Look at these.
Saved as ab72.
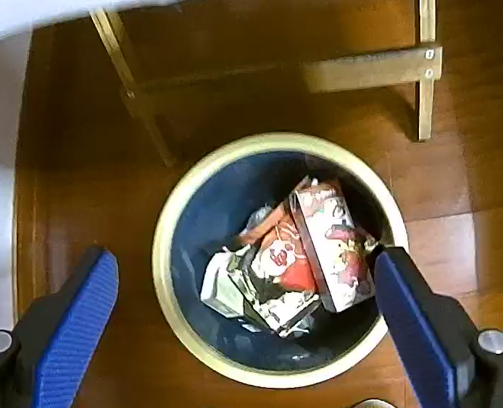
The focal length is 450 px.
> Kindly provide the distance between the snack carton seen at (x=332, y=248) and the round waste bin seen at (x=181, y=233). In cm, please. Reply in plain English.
Looks like 18.5 centimeters.
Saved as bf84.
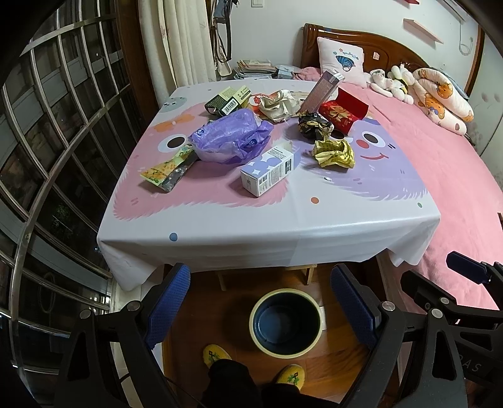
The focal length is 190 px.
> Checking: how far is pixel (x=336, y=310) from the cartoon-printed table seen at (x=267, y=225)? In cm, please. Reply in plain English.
The distance is about 77.0 centimeters.
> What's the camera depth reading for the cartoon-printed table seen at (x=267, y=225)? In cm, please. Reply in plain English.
I'd say 29.0 centimeters.
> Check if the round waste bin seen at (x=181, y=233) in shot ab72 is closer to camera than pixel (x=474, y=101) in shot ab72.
Yes
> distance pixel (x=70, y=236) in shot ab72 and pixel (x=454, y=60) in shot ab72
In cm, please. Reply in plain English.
Approximately 78.9 centimeters.
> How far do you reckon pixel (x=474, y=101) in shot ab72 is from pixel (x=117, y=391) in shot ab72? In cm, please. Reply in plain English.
Close to 83.1 centimeters.
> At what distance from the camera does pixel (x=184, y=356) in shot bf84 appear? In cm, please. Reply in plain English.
Depth: 67.9 centimeters.
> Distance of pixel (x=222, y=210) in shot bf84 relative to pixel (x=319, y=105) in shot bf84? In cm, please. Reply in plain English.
Somewhere around 36.3 centimeters.
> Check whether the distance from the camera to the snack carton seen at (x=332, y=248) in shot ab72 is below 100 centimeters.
Yes
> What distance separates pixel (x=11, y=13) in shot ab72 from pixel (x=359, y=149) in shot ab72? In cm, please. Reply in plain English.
About 61.1 centimeters.
